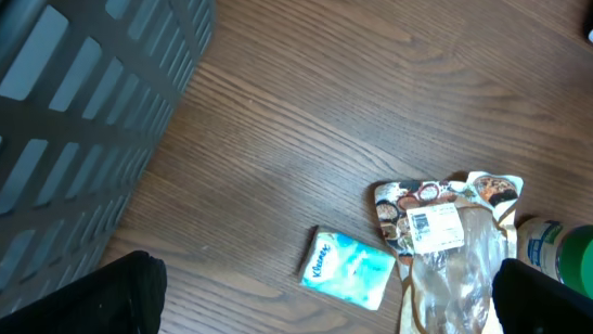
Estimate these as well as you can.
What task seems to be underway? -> Picking up items, perhaps into a basket
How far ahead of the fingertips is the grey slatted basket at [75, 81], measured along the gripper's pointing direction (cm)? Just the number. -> 5.5
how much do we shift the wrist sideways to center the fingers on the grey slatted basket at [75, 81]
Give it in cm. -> 9.1 to the left
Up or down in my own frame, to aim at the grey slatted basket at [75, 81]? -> up
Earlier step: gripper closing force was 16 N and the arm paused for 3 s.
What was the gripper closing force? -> The gripper closing force was 16 N.
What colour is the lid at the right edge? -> Green
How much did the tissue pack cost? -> I can't tell its price from the photo.
